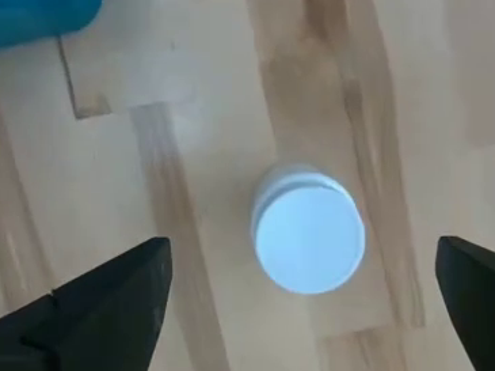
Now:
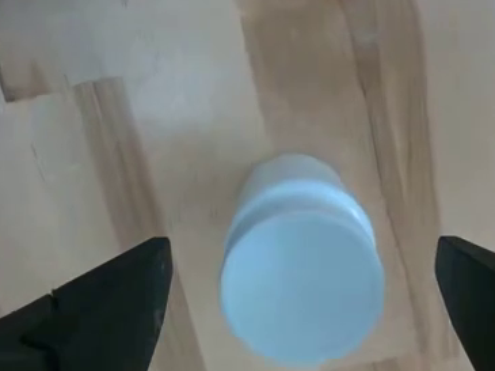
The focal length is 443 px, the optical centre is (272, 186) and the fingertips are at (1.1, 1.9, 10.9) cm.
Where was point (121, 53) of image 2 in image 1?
[166, 86]
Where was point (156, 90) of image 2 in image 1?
[192, 113]
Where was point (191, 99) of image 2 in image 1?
[218, 121]
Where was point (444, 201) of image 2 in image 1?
[410, 203]
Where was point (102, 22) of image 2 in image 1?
[154, 61]
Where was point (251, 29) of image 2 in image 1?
[266, 69]
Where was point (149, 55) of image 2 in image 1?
[187, 87]
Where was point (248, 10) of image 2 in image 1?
[265, 55]
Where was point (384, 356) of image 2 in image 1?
[365, 326]
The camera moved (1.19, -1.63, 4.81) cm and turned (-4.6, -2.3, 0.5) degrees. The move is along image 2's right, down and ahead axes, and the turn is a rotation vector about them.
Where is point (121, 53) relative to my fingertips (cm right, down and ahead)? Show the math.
Same point in image 1: (166, 86)
Lens distortion: small
Corrected for the turn = (166, 86) rotated by (4.6, 2.3, -0.5) degrees = (182, 50)
Parallax in x = 182 - 121 = 61 px
Pixels from centre = 182 - 272 = -90 px
Depth = (focal length * move right - pixels from centre * move ahead) / parallax = (443 * 1.19 - (-90) * 4.81) / 61 = (527.17 - (-432.9)) / 61 = 960.07 / 61 = 15.7 cm
Right of the camera = (x - centre x) * depth / focal length = (121 - 272) * 15.7 / 443 = -5.4 cm
Down from the camera = (y - centre y) * depth / focal length = (53 - 186) * 15.7 / 443 = -4.7 cm
From the fingertips = (right, down, depth) - fingertips = (-5.4, -4.7, 15.7) - (1.1, 1.9, 10.9) = (-6.5, -6.6, 4.8) cm
Is that point where the fingertips would close? no
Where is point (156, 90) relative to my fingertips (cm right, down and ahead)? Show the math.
Same point in image 1: (192, 113)
Lens distortion: small
Corrected for the turn = (192, 113) rotated by (4.6, 2.3, -0.5) degrees = (208, 77)
Parallax in x = 208 - 156 = 52 px
Pixels from centre = 208 - 272 = -64 px
Depth = (focal length * move right - pixels from centre * move ahead) / parallax = (443 * 1.19 - (-64) * 4.81) / 52 = (527.17 - (-307.84)) / 52 = 835.01 / 52 = 16.1 cm
Right of the camera = (x - centre x) * depth / focal length = (156 - 272) * 16.1 / 443 = -4.2 cm
Down from the camera = (y - centre y) * depth / focal length = (90 - 186) * 16.1 / 443 = -3.5 cm
From the fingertips = (right, down, depth) - fingertips = (-4.2, -3.5, 16.1) - (1.1, 1.9, 10.9) = (-5.3, -5.4, 5.2) cm
Is that point where the fingertips would close? no
